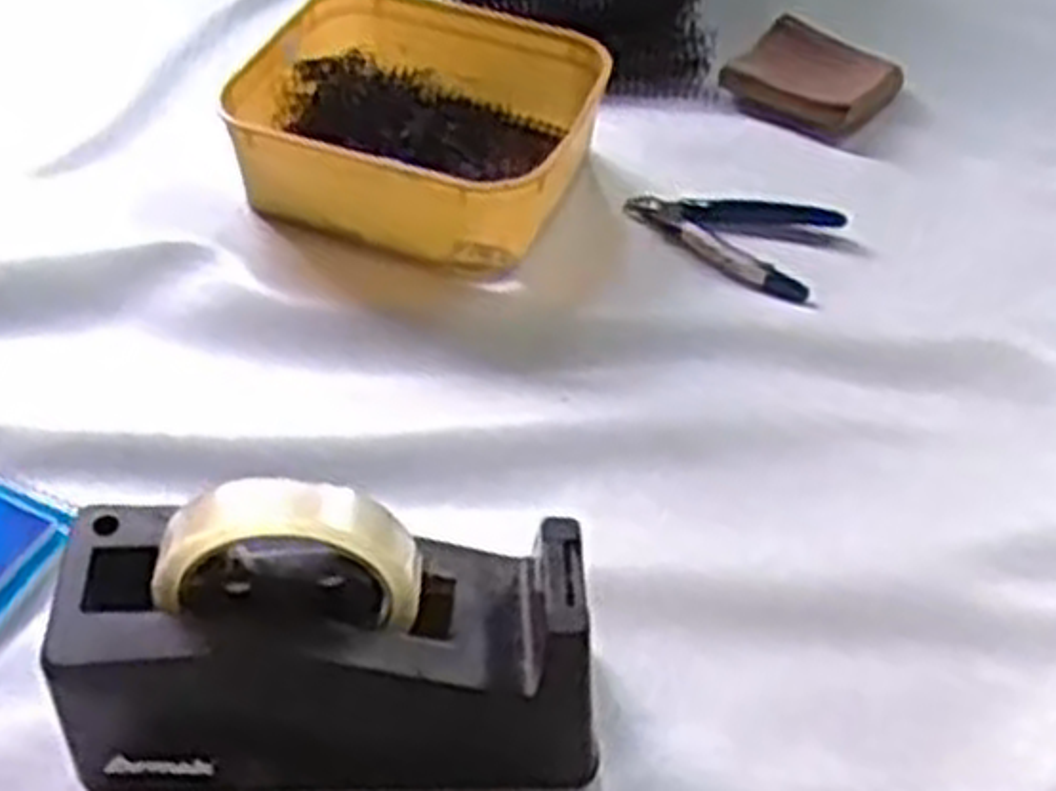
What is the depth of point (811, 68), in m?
0.896
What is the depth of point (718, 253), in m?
0.801
